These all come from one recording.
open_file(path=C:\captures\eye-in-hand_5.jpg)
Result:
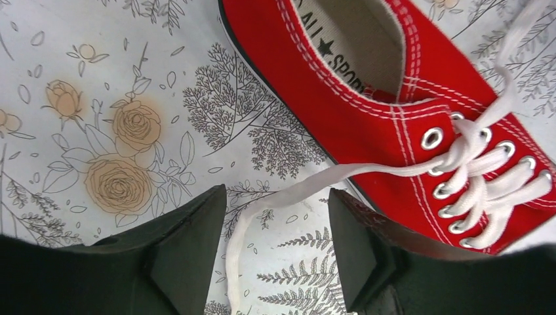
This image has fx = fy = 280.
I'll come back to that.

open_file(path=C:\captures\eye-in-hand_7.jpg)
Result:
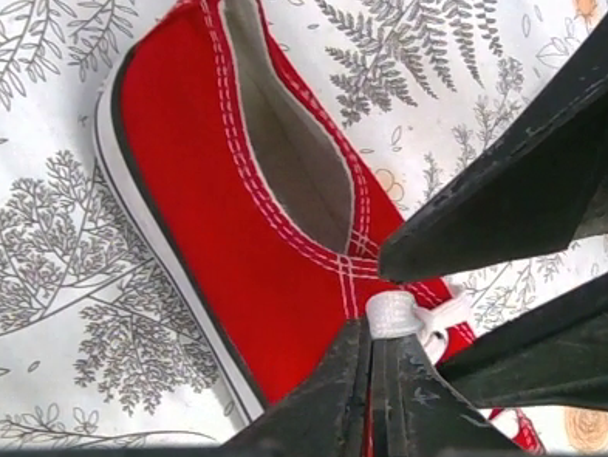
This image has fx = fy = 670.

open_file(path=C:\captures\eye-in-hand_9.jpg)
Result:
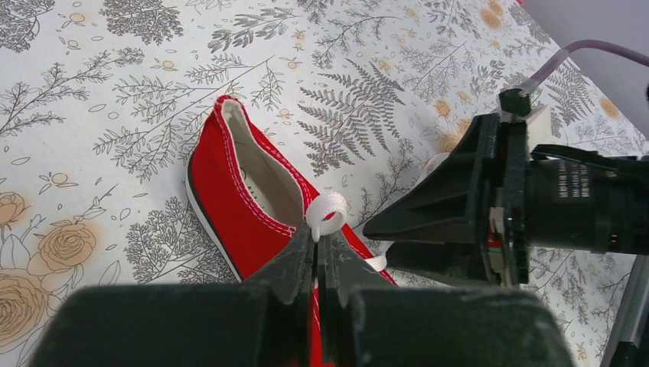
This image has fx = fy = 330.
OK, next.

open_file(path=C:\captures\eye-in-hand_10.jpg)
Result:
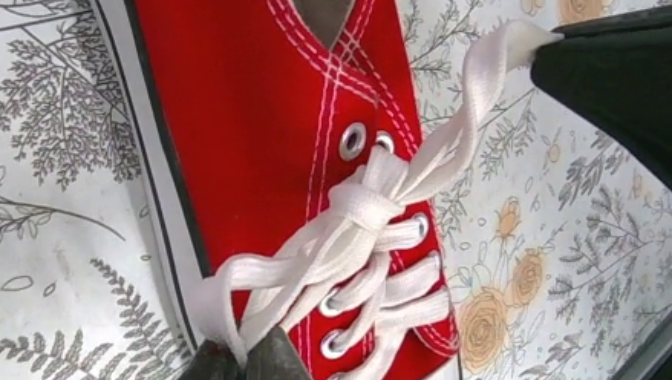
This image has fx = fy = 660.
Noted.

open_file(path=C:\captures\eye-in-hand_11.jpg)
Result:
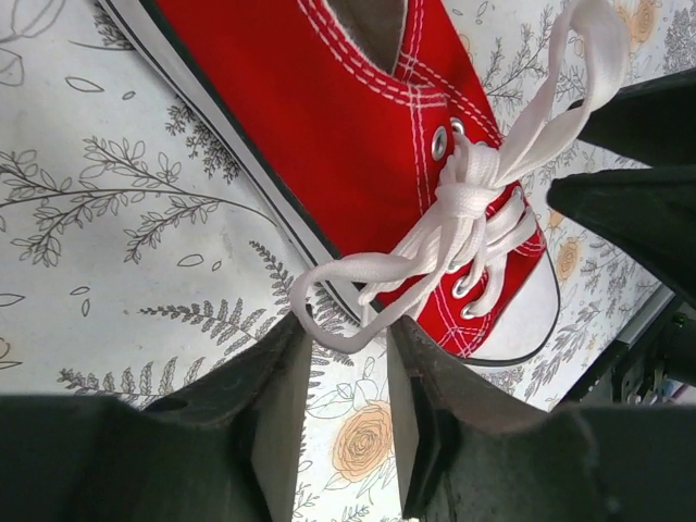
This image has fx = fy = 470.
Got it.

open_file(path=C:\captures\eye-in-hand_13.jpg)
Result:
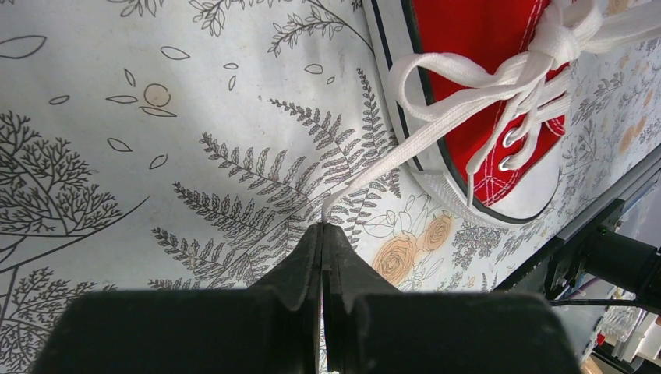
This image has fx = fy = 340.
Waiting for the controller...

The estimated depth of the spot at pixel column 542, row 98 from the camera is 152mm.
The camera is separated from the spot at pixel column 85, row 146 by 98mm.
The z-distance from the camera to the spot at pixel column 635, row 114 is 406mm.
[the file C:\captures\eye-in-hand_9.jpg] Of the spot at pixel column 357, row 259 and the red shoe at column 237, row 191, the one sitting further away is the red shoe at column 237, row 191.
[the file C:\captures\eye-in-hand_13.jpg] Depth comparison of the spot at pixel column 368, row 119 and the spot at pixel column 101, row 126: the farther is the spot at pixel column 368, row 119.
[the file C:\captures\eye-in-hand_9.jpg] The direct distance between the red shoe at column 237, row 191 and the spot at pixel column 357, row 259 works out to 104mm.
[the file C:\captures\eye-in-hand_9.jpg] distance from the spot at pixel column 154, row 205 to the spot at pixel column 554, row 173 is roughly 252mm
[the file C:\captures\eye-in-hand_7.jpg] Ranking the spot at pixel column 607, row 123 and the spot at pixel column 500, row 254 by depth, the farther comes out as the spot at pixel column 500, row 254.
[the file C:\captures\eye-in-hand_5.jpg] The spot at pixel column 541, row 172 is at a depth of 136mm.
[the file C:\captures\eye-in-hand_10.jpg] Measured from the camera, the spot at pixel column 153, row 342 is 202mm away.
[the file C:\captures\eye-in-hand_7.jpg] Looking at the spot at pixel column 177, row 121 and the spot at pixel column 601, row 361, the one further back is the spot at pixel column 177, row 121.
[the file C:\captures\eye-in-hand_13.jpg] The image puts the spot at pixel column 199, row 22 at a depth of 104mm.
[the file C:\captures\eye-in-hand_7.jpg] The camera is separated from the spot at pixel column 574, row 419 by 314mm.
